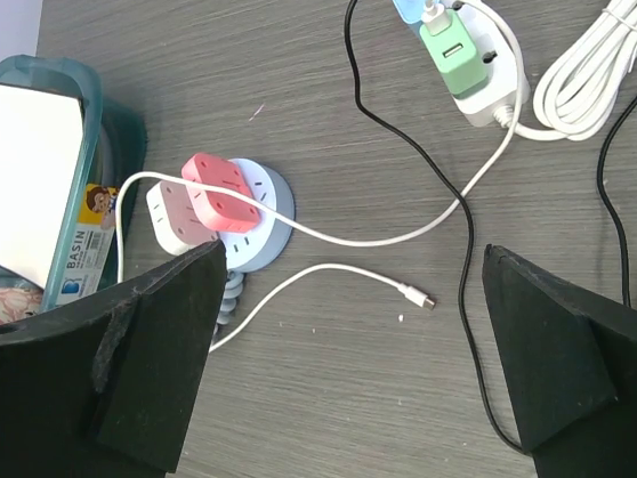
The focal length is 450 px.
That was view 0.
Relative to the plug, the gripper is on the left.
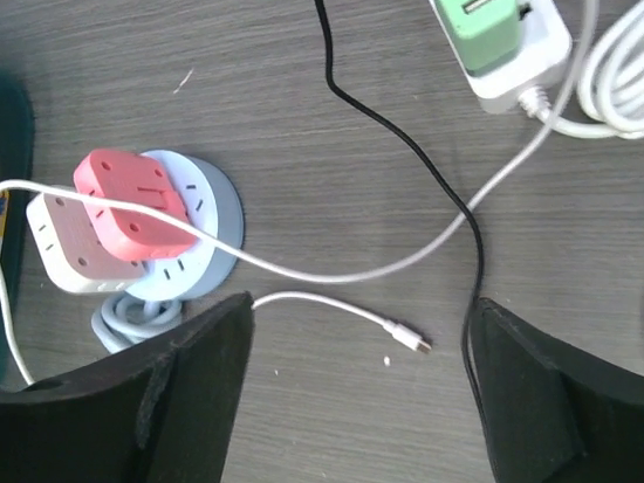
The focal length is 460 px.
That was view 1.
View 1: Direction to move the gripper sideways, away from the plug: right.
